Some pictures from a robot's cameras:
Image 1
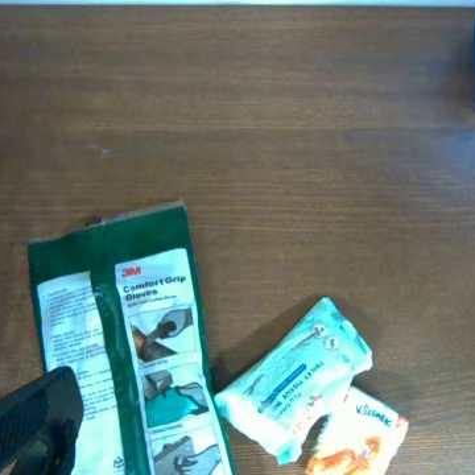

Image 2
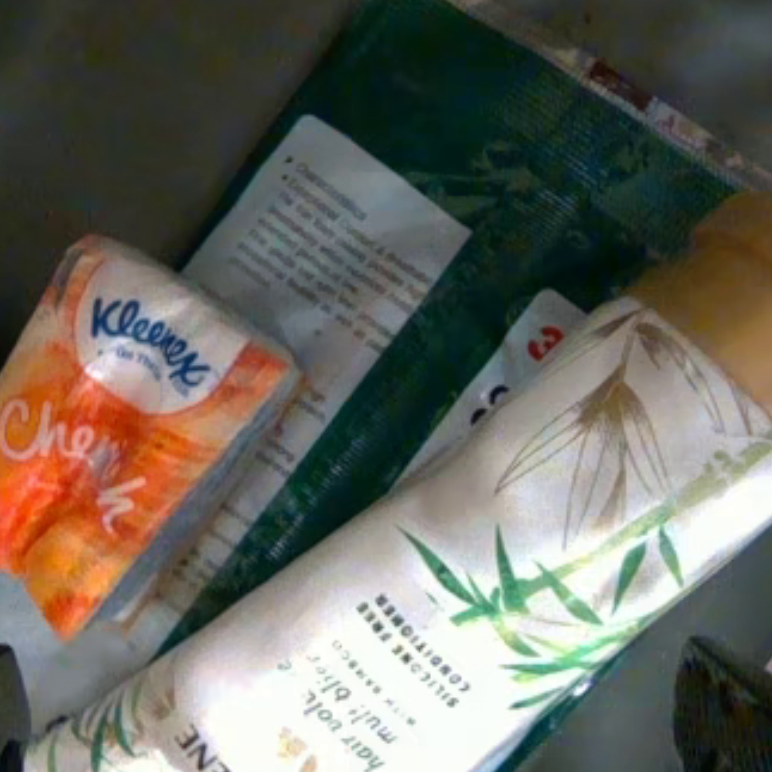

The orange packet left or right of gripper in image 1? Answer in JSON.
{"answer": "right"}

